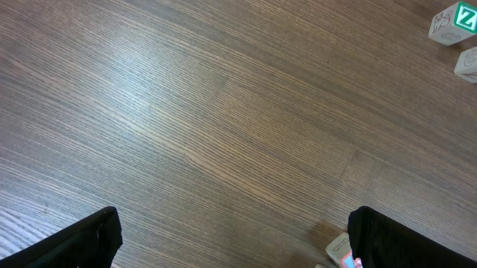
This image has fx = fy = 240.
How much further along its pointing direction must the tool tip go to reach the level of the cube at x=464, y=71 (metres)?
0.217
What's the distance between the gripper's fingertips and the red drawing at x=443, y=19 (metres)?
0.342
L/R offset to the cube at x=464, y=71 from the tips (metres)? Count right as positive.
+0.266
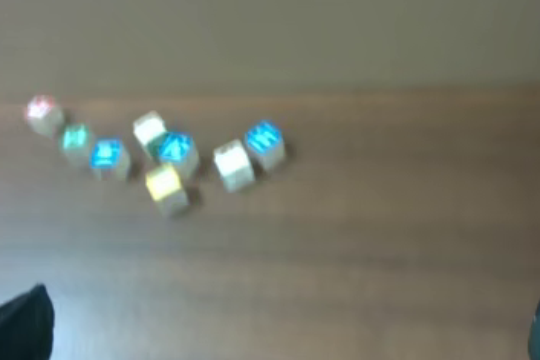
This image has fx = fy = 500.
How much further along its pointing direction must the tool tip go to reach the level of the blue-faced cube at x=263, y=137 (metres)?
0.406
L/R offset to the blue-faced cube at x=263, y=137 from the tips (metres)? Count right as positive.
-0.032
